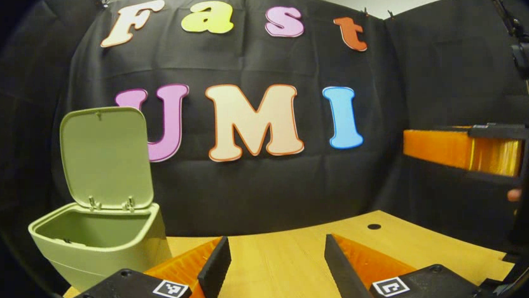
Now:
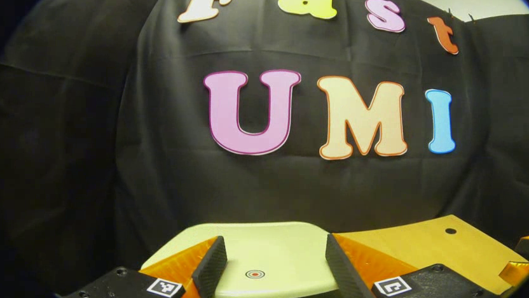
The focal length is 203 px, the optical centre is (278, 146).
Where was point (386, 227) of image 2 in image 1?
[300, 227]
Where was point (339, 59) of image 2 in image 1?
[230, 69]
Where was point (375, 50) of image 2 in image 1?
[268, 56]
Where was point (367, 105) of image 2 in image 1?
[255, 108]
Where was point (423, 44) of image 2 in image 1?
[324, 45]
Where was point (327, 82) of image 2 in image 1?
[214, 91]
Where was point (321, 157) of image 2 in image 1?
[212, 160]
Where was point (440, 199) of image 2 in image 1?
[358, 195]
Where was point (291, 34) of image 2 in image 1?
[187, 51]
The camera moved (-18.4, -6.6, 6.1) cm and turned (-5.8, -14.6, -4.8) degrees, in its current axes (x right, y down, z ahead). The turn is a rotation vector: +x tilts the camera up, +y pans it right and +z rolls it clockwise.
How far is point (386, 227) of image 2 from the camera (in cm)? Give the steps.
Match in image 1: (300, 227)
Lens distortion: too large to triangulate
Depth by eye ≈ 66.2 cm
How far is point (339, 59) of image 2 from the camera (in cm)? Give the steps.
Match in image 1: (230, 69)
Lens distortion: too large to triangulate
Depth by eye ≈ 60.8 cm
